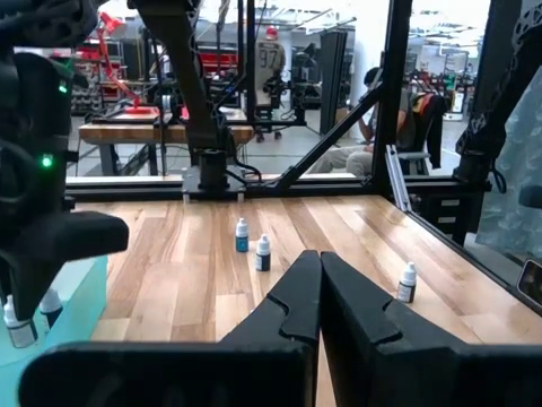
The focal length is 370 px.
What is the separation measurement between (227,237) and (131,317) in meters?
0.216

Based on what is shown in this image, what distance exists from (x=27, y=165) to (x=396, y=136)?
2.276ft

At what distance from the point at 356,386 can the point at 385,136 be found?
766 millimetres

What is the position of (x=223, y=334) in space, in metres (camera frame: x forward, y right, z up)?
(0.373, -0.048, -0.133)

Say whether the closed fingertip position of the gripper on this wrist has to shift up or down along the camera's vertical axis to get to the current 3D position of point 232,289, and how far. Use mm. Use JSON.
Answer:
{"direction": "down", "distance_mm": 85}

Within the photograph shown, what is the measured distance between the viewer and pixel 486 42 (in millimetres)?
842

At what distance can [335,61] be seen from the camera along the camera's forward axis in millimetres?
2925

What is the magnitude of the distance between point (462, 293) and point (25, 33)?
1.638ft

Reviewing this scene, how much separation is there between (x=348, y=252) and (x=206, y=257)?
208mm

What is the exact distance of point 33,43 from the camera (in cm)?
27.1

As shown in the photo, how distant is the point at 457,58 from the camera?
12.463 feet

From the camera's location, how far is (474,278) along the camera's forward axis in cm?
47.2

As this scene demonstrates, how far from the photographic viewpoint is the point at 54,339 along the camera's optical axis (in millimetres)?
296

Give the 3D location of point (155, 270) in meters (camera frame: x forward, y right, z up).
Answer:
(0.493, -0.153, -0.089)

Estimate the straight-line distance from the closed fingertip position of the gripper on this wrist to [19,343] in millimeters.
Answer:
325

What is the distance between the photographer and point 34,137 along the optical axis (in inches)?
10.44

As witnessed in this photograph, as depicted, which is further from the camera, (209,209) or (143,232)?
(209,209)

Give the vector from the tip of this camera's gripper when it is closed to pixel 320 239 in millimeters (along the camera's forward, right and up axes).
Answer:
(474, 63, -37)

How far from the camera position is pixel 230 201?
75.4 cm

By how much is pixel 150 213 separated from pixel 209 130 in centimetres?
18.7

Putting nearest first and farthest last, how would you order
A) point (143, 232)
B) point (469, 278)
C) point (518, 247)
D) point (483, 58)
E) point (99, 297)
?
point (99, 297)
point (469, 278)
point (143, 232)
point (483, 58)
point (518, 247)

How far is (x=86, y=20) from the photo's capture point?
29.7 centimetres

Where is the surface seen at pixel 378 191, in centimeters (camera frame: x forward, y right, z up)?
(80.7, 24.2, 2.6)

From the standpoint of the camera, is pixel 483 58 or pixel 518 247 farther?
pixel 518 247

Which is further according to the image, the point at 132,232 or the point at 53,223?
the point at 132,232

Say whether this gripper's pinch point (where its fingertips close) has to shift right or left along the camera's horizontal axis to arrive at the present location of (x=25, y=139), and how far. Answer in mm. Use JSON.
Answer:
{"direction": "left", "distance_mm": 187}

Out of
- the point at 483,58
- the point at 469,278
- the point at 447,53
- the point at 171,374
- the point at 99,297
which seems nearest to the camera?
the point at 171,374
